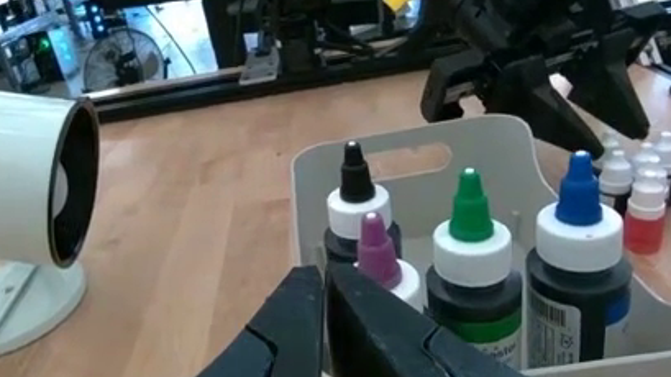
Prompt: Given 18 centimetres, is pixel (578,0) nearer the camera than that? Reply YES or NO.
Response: NO

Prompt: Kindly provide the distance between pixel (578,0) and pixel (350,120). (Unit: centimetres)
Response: 25.5

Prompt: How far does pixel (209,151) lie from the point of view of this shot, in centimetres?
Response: 56.3

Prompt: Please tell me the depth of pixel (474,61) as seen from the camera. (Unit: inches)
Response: 14.4

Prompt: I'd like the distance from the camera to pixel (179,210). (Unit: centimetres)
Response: 45.4

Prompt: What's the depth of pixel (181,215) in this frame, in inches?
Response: 17.6

